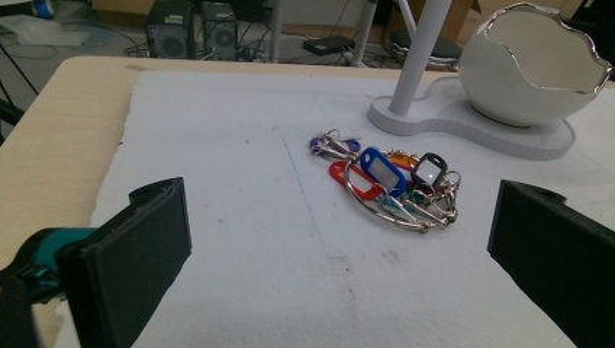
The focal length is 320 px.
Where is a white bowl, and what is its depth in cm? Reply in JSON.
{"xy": [554, 80], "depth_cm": 35.7}
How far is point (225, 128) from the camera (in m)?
0.281
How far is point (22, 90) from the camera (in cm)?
143.6
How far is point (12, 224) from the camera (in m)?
0.200
